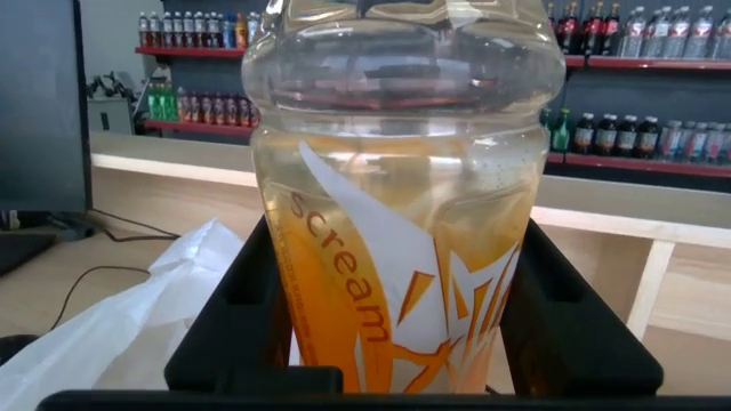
Order the spot at pixel (611, 135) and the spot at pixel (230, 98) by distance to the camera: which is closest?
The spot at pixel (611, 135).

What's the distance from my viewpoint to the spot at pixel (37, 96)? Roughly is fine.
Roughly 45 cm.

Measure how far the spot at pixel (653, 89) and the spot at pixel (653, 101) are from each other. Roughly is fine.
Roughly 5 cm.

